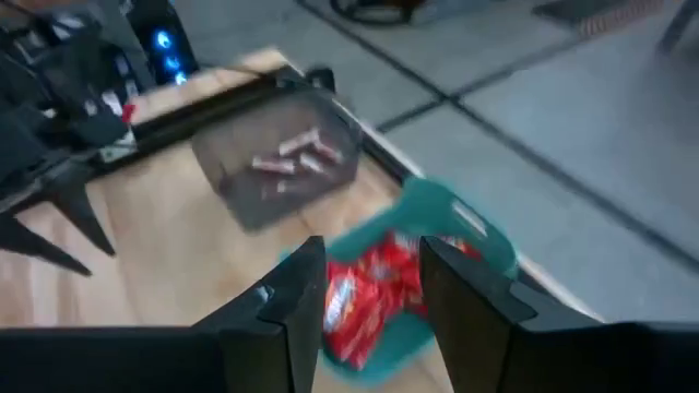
Guess how far the surface at <630, 189> is from the lens.
152.1cm.

From the camera, how far is the surface at <146, 314>?
38.4cm.

Verify: the surface at <556, 316> has smaller depth from the camera than the surface at <536, 80>. (Y/N)
Y.

Along the viewing direction, how far away is the surface at <123, 280>?
41.4cm.

